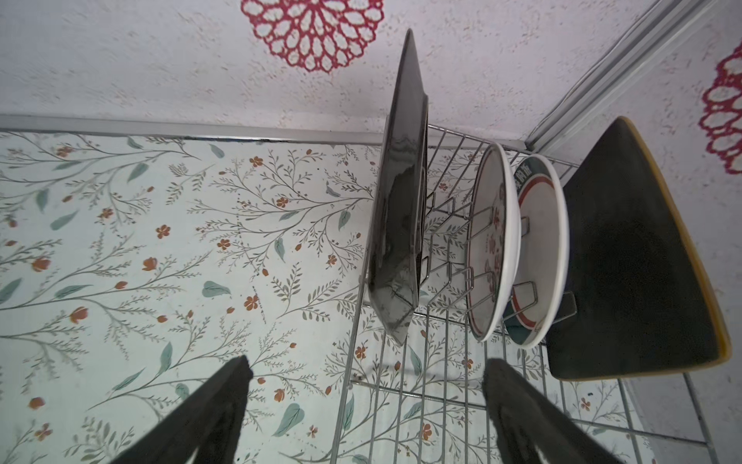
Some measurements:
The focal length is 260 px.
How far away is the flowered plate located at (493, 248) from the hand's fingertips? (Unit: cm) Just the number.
26.4

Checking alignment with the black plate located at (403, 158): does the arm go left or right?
right

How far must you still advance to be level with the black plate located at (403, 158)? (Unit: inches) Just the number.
3.9

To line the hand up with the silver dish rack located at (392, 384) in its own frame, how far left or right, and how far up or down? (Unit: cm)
right by 3.1, down by 20.5

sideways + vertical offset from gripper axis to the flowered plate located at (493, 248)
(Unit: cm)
right by 15.2, down by 7.5

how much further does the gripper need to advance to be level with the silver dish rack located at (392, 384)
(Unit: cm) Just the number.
13.2

